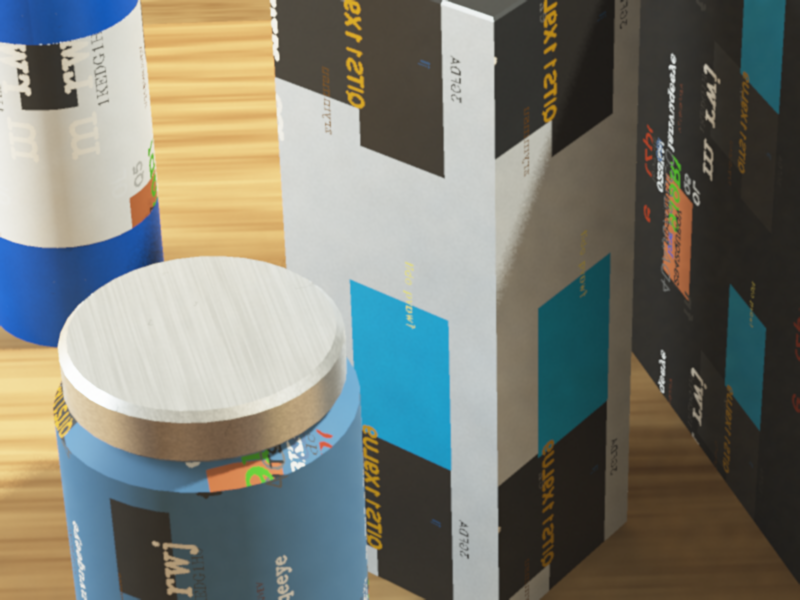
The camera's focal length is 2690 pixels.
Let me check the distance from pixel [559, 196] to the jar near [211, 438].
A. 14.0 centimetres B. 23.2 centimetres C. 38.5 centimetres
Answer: A
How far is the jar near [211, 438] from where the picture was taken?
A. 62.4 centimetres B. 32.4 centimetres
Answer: A
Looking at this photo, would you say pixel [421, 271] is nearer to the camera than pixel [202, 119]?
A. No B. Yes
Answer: B
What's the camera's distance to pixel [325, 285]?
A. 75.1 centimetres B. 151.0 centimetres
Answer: A
